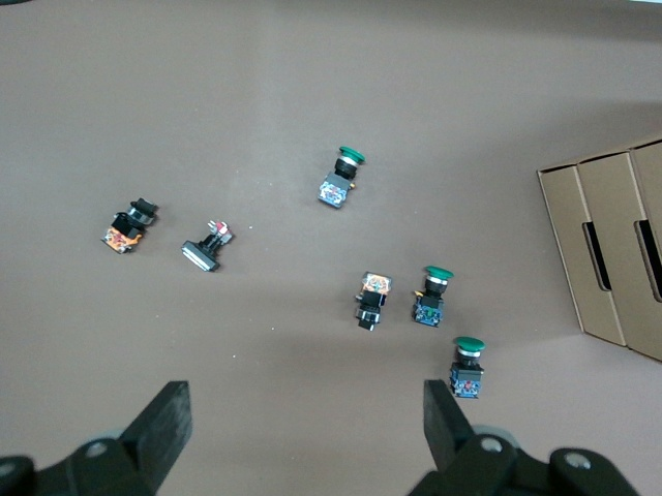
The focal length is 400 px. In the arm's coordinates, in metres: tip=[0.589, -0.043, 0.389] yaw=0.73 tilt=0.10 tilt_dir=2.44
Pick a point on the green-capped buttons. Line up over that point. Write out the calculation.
Green-capped buttons: pixel (467, 368)
Where the gripper would land: (327, 286)
Offset right in the picture ≈ 0.188 m
Offset up in the picture ≈ -0.113 m
Picture right, in the arm's axes = (cos(yaw), sin(yaw)) = (cos(0.73), sin(0.73)) = (0.745, 0.667)
Picture up, in the arm's axes = (-sin(yaw), cos(yaw)) = (-0.667, 0.745)
Move = offset right × picture right + offset up × picture up = 0.188 × (0.745, 0.667) + (-0.113) × (-0.667, 0.745) = (0.215, 0.041) m
Goal = tip + move = (0.589, -0.043) + (0.215, 0.041) = (0.804, -0.002) m
Distance to move = √(0.215² + 0.041²) = 0.219 m
Lined up already (within 0.02 m)? 0.219 ≥ 0.02, so no
